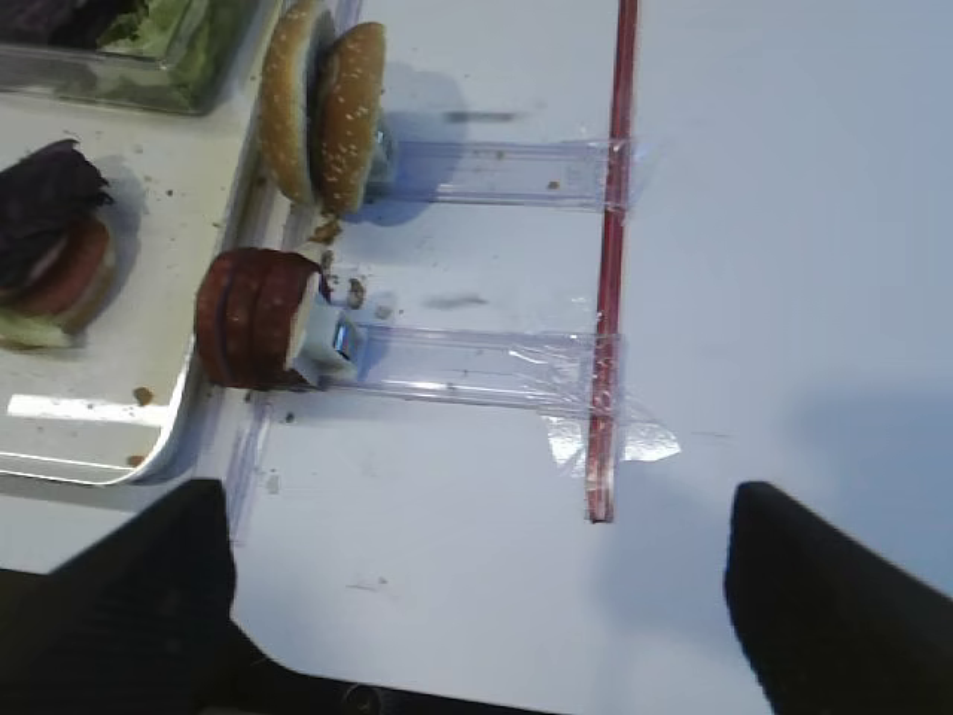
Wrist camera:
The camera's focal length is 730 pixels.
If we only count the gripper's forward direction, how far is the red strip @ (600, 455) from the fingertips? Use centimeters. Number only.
18.2
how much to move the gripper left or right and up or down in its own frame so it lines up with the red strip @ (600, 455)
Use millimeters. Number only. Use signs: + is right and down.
(55, 94)
